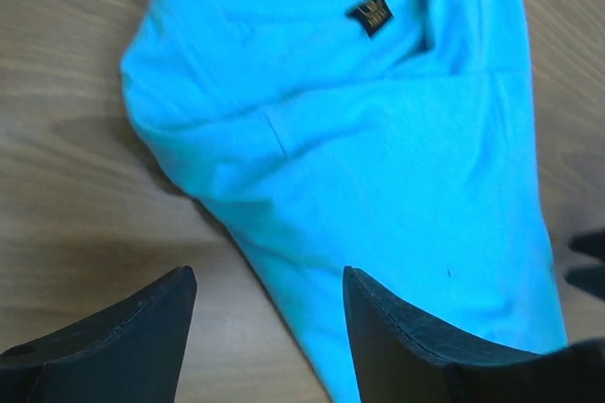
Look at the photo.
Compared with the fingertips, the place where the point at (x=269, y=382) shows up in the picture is lower.
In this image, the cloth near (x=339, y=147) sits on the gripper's right.
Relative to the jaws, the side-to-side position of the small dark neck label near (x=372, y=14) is 1.9 inches right.
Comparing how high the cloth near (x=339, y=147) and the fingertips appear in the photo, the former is higher.
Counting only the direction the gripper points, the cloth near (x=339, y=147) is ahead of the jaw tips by 2.5 inches.
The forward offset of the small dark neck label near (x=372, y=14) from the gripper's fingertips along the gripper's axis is 4.6 inches.
